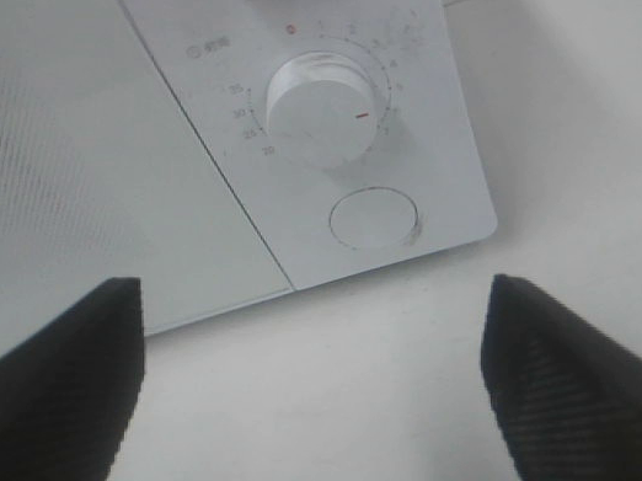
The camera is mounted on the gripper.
The photo places the round button located at column 375, row 217 at a depth of 24.8 centimeters.
To bring the tool in line with the round button located at column 375, row 217, nudge it right.
